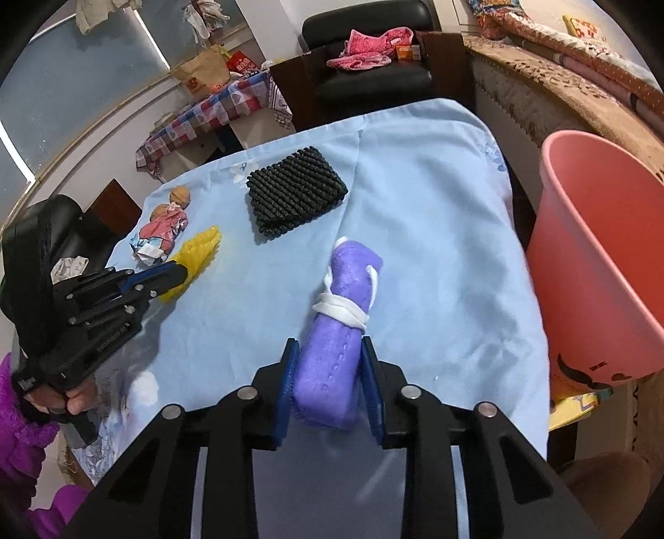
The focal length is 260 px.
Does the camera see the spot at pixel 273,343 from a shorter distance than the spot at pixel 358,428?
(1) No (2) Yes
1

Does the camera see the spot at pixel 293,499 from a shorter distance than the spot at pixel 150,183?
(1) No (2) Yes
2

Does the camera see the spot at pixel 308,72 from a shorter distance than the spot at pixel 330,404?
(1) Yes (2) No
2

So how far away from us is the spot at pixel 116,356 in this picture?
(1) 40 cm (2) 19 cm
2

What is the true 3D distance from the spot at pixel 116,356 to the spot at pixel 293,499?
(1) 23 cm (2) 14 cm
1

